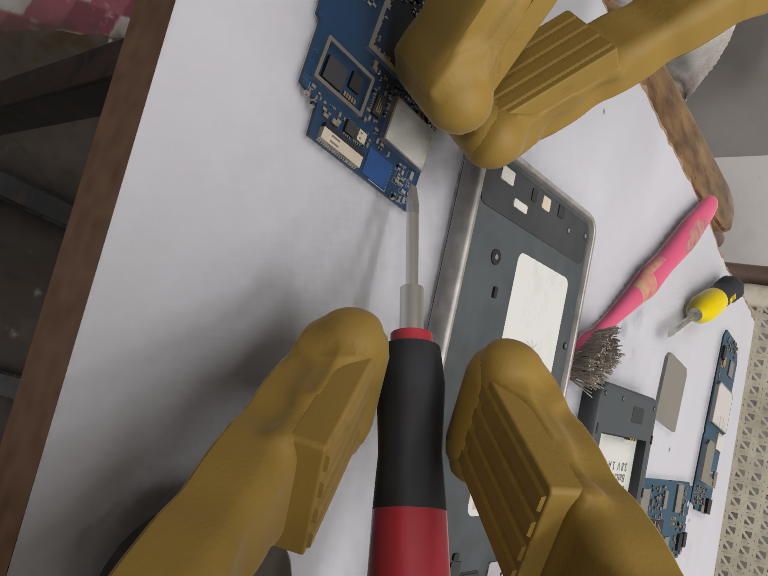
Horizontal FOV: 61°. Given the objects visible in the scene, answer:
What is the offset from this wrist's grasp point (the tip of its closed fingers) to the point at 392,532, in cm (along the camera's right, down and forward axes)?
(-0.5, 2.4, -1.5)

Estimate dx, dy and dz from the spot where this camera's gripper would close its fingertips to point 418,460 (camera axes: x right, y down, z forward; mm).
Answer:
(0, 13, -10)

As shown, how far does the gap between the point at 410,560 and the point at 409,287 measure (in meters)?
0.055

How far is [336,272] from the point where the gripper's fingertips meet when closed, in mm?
35

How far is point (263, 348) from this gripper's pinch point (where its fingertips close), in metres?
0.034

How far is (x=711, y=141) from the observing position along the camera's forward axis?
1.218 metres

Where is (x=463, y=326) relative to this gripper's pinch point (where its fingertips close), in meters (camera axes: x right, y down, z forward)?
(0.015, -0.009, 0.049)

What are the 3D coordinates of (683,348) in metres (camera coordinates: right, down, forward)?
(0.160, 0.032, 0.349)

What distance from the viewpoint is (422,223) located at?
17.5 centimetres

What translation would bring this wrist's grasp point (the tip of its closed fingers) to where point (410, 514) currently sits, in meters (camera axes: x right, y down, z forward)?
(-0.002, 0.021, -0.015)

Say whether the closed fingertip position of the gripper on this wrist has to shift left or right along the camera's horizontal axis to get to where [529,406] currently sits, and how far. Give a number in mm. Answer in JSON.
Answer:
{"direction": "right", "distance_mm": 19}

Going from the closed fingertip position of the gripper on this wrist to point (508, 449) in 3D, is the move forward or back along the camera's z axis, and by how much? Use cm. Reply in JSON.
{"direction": "back", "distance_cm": 2.6}

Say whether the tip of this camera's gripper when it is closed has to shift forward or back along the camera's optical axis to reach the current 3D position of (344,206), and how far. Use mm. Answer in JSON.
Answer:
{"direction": "forward", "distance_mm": 19}

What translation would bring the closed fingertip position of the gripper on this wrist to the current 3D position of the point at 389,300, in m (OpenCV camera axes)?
(-0.005, -0.017, 0.034)

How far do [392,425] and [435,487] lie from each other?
1.4 centimetres

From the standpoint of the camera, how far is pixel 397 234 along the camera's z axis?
16.8cm

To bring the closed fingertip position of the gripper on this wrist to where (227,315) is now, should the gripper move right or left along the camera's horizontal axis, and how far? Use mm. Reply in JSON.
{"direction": "left", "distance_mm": 38}

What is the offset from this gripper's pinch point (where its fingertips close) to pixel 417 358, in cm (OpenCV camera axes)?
(0.0, -0.6, -0.2)

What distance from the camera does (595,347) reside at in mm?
238
